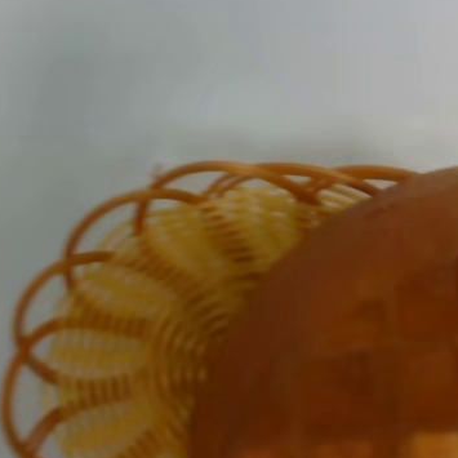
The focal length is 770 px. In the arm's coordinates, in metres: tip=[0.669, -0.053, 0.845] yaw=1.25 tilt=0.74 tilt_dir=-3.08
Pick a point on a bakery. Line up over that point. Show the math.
Bakery: pixel (364, 345)
Spot straight below the gripper: (253, 391)
Error right in the image: about 0.025 m
Error up in the image: about 0.009 m
Image right, in the arm's axes = (cos(yaw), sin(yaw)) = (cos(1.25), sin(1.25)) = (0.315, 0.949)
Image up, in the arm's axes = (-sin(yaw), cos(yaw)) = (-0.949, 0.315)
Move = error right * image right + error up * image up = 0.025 * (0.315, 0.949) + 0.009 * (-0.949, 0.315) = (-0.001, 0.027) m
New position = tip + move = (0.669, -0.053) + (-0.001, 0.027) = (0.668, -0.026) m
Length of the move = sqrt((-0.001)^2 + 0.027^2) = 0.027 m
Lined up already (within 0.02 m)? 0.027 >= 0.02, so no
